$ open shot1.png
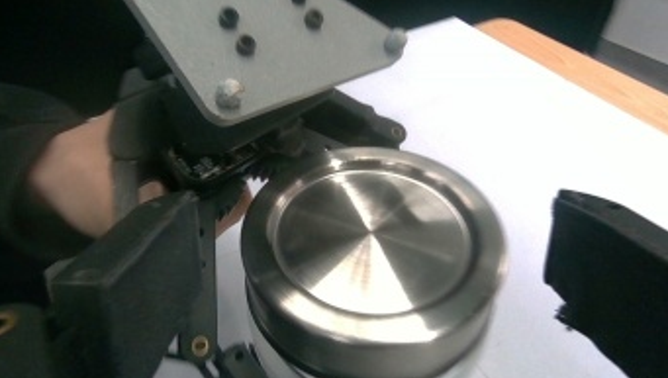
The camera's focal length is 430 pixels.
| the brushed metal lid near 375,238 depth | 11.6 cm. |
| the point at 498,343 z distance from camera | 26.9 cm. |
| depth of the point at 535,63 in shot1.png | 50.5 cm. |
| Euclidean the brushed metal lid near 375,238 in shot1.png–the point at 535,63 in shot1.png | 48.0 cm. |
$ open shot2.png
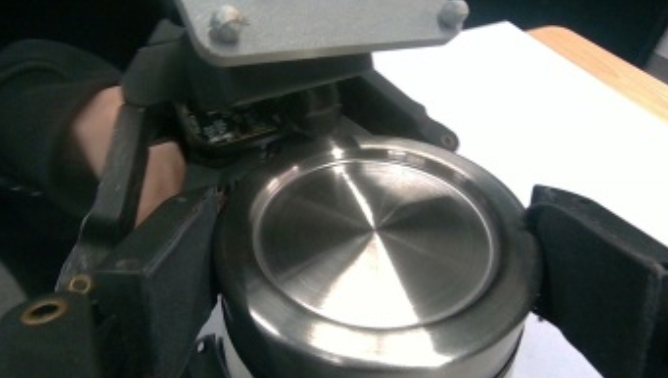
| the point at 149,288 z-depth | 6.1 cm. |
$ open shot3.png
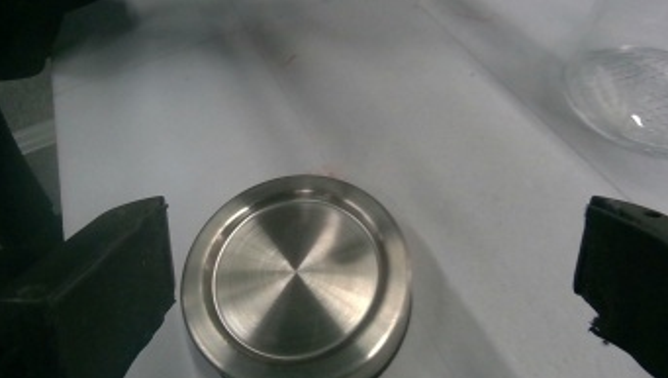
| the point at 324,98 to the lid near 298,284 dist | 10.1 cm. |
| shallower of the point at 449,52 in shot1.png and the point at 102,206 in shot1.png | The point at 102,206 in shot1.png. |
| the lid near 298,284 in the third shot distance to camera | 13.0 cm. |
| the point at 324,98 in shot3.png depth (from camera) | 20.1 cm. |
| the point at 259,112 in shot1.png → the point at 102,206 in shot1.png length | 11.2 cm. |
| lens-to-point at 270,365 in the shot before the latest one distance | 8.5 cm. |
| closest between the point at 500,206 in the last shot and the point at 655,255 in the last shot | The point at 655,255 in the last shot. |
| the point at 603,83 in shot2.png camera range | 51.6 cm. |
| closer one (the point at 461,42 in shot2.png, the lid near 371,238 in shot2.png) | The lid near 371,238 in shot2.png. |
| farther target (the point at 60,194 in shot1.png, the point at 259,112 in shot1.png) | The point at 60,194 in shot1.png. |
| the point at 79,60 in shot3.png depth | 23.3 cm. |
